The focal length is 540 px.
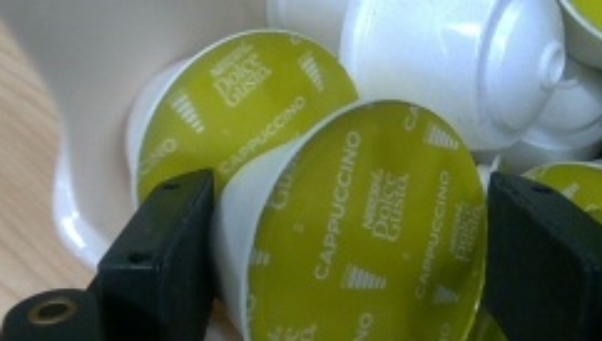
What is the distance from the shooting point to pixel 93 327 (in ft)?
0.195

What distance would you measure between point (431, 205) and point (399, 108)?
0.016 metres

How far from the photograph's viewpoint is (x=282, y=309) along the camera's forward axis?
7.1 cm

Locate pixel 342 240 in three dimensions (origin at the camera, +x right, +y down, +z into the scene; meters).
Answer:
(0.006, 0.010, 0.074)

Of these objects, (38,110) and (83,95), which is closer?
(83,95)

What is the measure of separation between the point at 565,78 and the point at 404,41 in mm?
45

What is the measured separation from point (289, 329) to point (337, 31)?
0.240 ft

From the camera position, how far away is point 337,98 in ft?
0.361

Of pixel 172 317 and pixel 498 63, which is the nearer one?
pixel 172 317

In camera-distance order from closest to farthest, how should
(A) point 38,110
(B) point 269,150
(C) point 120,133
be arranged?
(B) point 269,150, (C) point 120,133, (A) point 38,110

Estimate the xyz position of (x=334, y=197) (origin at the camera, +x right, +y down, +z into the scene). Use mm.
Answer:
(5, 4, 74)

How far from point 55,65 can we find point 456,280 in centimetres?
7.5

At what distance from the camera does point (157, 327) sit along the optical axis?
6.5 centimetres

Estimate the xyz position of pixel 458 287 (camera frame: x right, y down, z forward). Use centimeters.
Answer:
(2.5, 1.9, 8.6)

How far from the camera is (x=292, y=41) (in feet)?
0.344

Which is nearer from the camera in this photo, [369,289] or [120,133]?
[369,289]

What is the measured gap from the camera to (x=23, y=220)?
0.167 metres

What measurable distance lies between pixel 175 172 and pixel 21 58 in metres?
0.142

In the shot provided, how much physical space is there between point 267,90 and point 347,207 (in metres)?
0.035

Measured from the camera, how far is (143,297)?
6.4 centimetres

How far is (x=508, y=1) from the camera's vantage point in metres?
0.106

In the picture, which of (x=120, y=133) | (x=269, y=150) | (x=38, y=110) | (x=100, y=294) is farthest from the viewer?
(x=38, y=110)

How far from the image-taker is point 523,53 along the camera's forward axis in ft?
0.347
